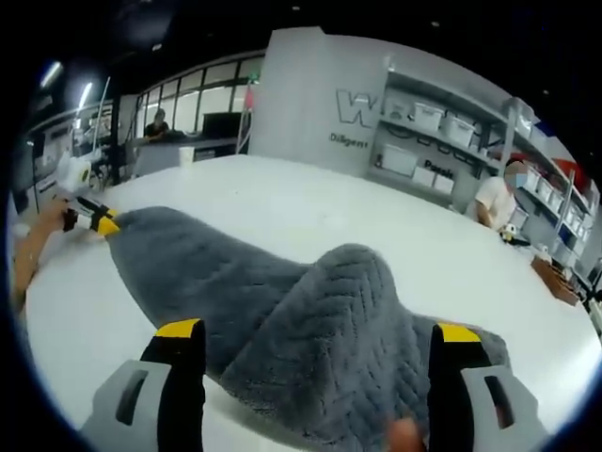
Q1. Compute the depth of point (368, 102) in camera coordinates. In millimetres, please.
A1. ~2092 millimetres

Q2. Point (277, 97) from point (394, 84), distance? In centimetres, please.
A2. ~158.6 centimetres

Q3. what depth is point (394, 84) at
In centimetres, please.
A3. ~174.1 centimetres

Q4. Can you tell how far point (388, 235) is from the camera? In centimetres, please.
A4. ~41.9 centimetres

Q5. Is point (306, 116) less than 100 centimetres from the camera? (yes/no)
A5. no

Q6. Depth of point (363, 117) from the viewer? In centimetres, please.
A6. ~219.9 centimetres

